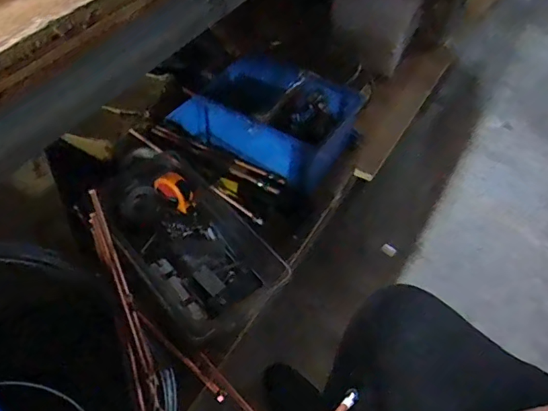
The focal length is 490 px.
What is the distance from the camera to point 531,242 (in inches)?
51.40

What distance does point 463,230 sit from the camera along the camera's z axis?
1263 mm

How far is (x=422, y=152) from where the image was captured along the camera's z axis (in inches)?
53.34

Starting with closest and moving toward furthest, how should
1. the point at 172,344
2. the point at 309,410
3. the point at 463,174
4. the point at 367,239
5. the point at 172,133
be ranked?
1. the point at 172,344
2. the point at 309,410
3. the point at 172,133
4. the point at 367,239
5. the point at 463,174

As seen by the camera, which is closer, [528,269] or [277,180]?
[277,180]

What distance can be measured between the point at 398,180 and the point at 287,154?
0.450 m

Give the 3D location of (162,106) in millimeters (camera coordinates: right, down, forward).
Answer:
(-230, -204, 1006)

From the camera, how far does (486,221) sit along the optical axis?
4.342 ft

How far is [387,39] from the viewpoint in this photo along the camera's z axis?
1201 millimetres

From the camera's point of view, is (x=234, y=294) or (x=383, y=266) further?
(x=383, y=266)

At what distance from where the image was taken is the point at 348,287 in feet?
3.507

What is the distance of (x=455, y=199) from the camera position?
133.0 centimetres

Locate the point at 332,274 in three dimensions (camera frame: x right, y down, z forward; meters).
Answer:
(0.127, 0.149, 1.059)

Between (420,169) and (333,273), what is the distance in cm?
43.9

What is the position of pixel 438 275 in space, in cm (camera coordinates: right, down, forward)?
(38.5, 16.3, 115.0)

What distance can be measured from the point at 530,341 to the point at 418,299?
2.203 ft

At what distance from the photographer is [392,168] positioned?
122.6 cm

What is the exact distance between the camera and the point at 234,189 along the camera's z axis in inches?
36.54

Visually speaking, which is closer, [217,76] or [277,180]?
[277,180]

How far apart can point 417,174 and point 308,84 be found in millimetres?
464

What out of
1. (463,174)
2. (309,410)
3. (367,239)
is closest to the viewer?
(309,410)

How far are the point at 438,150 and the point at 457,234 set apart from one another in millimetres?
290

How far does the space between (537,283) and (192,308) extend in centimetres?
87.9
